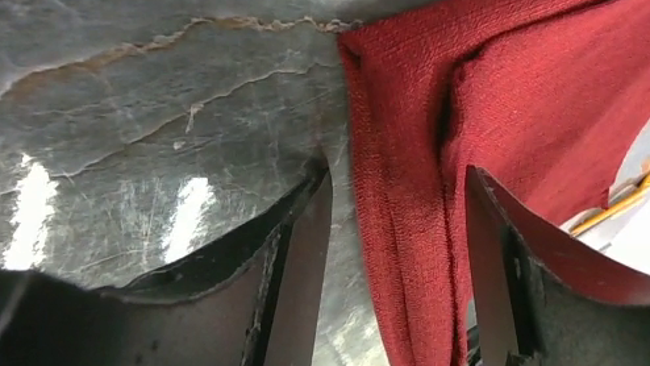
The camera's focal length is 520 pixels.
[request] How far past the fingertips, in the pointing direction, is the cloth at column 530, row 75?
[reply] 4 cm
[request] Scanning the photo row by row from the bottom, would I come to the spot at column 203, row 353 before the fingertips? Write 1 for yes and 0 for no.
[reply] 1
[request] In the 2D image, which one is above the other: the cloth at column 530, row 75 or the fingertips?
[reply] the cloth at column 530, row 75
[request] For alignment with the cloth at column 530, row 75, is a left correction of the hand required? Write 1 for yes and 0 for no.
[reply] 0
